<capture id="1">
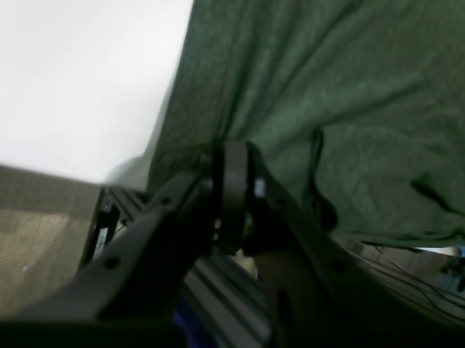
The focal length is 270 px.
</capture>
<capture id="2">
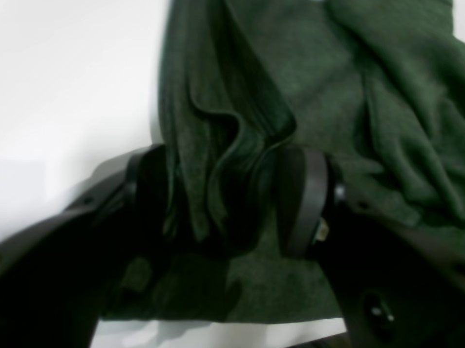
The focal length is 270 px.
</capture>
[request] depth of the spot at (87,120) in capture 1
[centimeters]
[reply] 10.5
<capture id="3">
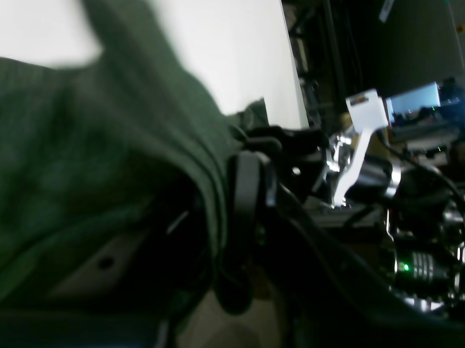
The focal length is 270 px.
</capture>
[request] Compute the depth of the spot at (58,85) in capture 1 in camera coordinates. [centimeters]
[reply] 9.7
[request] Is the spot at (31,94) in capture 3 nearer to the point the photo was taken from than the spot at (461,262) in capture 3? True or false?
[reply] true
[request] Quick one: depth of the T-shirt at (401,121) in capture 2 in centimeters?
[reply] 13.6
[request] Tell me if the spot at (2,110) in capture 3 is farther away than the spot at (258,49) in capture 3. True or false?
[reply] false
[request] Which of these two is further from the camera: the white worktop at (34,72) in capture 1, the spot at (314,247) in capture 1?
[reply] white worktop at (34,72) in capture 1
